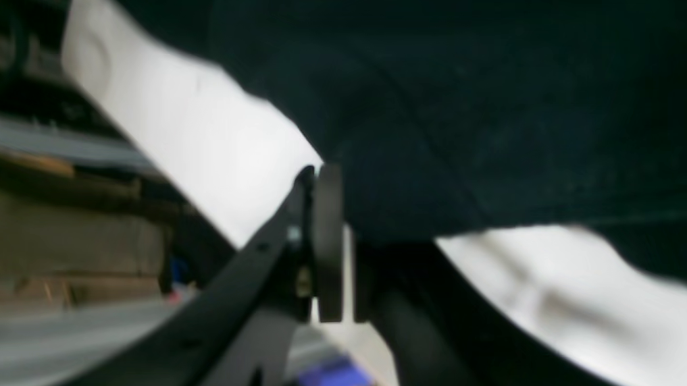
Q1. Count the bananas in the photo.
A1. There are no bananas in view.

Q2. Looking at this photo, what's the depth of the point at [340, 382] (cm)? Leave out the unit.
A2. 37.6

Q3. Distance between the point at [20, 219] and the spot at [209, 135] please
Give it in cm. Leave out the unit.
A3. 78.6

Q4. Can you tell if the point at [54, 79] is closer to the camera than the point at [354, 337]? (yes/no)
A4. no

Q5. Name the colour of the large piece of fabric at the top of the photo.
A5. Very dark, nearly black

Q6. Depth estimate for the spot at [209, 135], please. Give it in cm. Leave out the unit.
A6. 33.1

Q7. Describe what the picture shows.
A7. A blurry close-up shows a dark gripper at a large piece of dark fabric above a white surface, with indistinct clutter in the background on the left.

